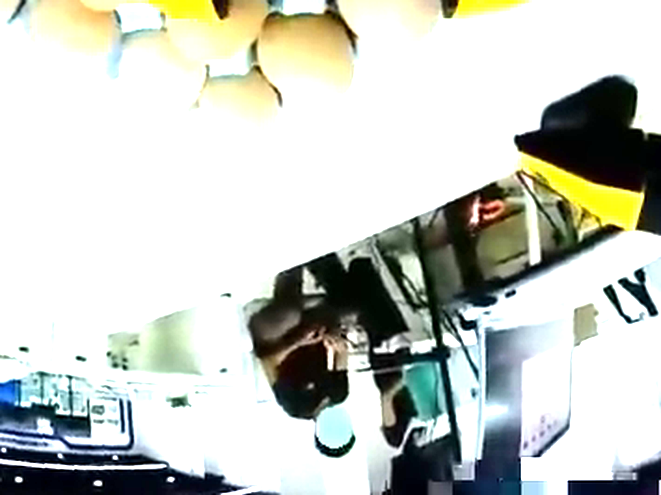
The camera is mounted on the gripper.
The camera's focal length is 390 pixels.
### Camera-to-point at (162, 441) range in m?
5.833

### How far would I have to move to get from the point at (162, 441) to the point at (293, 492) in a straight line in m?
3.219

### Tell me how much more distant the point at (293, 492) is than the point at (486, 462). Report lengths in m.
3.472

